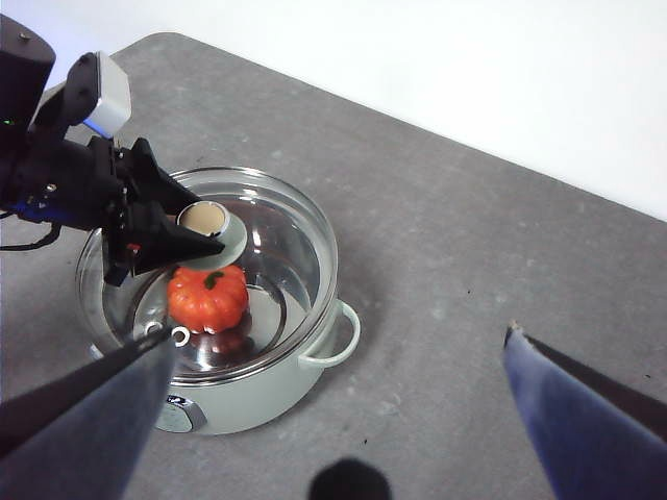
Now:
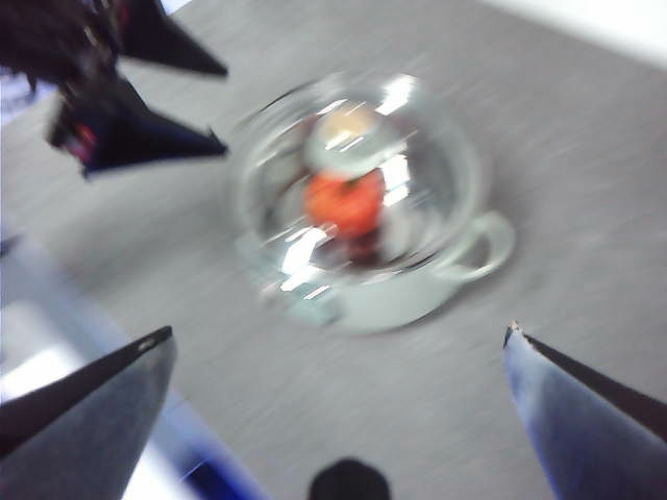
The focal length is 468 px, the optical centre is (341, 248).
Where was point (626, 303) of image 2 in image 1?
[472, 368]
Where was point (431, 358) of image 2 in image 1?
[304, 449]
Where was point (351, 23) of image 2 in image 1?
[210, 118]
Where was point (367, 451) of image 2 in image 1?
out of view
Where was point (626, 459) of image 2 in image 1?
on the gripper
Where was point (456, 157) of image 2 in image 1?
[311, 248]
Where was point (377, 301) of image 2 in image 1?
[241, 399]
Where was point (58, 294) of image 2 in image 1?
out of view
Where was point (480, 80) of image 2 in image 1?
[333, 172]
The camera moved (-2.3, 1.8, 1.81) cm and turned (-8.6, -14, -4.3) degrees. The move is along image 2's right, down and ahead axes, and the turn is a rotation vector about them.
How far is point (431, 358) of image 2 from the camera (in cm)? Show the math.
Match in image 1: (304, 449)
Lens distortion: small
Without the rotation = (304, 449) rotated by (8.6, 14, 4.3) degrees = (406, 372)
Shift in x = 406 - 431 = -25 px
Pixels from centre = 406 - 341 = 65 px
Depth = (focal length · move right - pixels from centre · move ahead) / shift = (468 · (-2.3) - 65 · 1.81) / (-25) = (-1076.4 - 117.65) / (-25) = -1194.05 / (-25) = 47.8 cm
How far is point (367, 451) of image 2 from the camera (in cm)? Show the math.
Match in image 1: out of view, so can't triangulate
Depth by eye ≈ 44.6 cm
